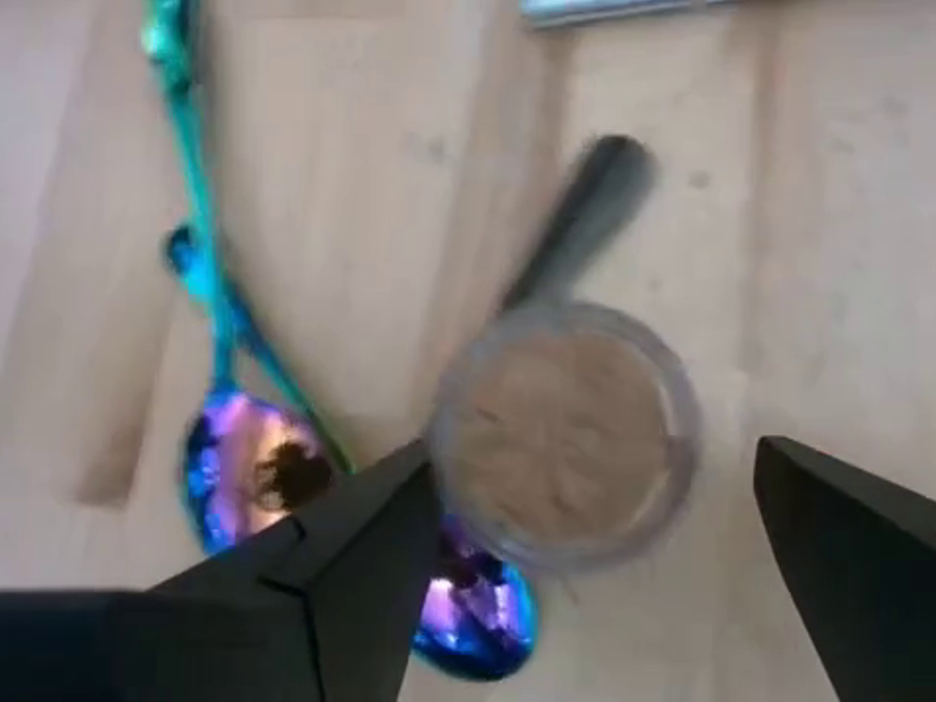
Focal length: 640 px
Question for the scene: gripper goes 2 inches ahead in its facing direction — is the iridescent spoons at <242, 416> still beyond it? no
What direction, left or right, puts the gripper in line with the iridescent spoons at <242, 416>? left
